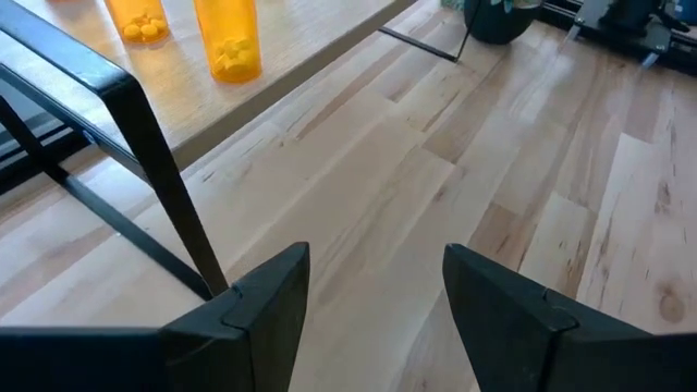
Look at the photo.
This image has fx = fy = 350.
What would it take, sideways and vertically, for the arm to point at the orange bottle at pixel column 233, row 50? 60 mm left and 64 mm up.
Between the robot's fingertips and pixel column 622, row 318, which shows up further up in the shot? In the shot, the robot's fingertips appear further up.
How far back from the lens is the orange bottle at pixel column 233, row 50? 147 mm or so.
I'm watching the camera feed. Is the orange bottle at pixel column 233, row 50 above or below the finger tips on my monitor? The orange bottle at pixel column 233, row 50 appears above the finger tips in the picture.
